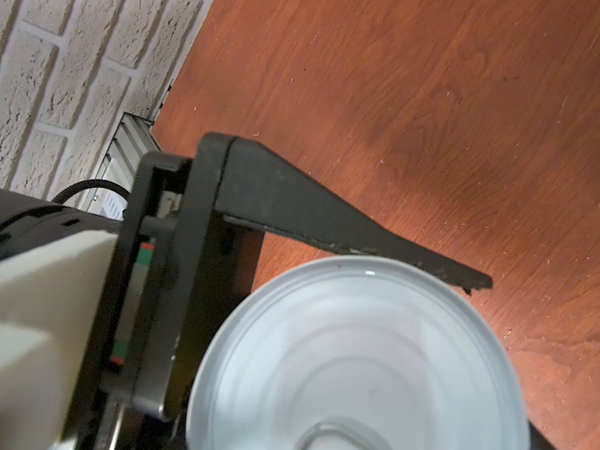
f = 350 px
The scene depth at the point at (485,65) is 255 mm.
Measured from the camera, the point at (432,205) is 272 mm away.
From where the picture was taken, the point at (429,438) is about 73 mm away.
By my estimate, the point at (252,72) is 430 mm from the camera.
From where the picture was taken, the point at (226,211) is about 96 mm away.
The segment joining the point at (485,65) and the point at (287,287) has a length of 261 mm.
The scene depth at the point at (258,349) is 82 mm.
